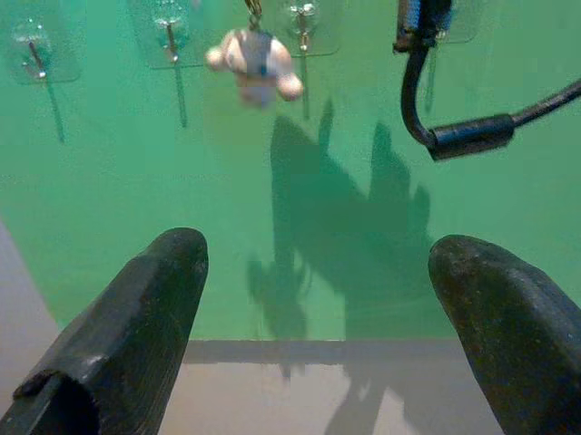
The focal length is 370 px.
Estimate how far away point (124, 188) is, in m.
0.318
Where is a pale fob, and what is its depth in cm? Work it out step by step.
Location: (259, 59)
Opposite edges: (239, 88), (283, 45)
Size in pixels = sqrt((283 - 239)^2 + (88 - 45)^2) = 62 px
Real size: about 3.1 cm
Depth = focal length * real size / size in pixels = 370 * 3.1 / 62 = 18.5 cm
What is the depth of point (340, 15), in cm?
24.3
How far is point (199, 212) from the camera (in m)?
0.328
